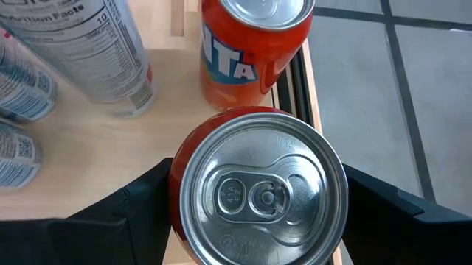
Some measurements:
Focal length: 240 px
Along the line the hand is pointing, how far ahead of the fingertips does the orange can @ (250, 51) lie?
approximately 40 mm
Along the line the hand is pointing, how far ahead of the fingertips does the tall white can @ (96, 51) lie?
approximately 31 mm
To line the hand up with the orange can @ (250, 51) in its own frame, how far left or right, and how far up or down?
left: 2 mm / up: 50 mm
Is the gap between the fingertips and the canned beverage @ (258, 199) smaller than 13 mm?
no
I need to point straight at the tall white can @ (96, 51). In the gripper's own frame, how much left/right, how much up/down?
left: 81 mm / up: 51 mm
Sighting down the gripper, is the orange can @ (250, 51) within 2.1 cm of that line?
no
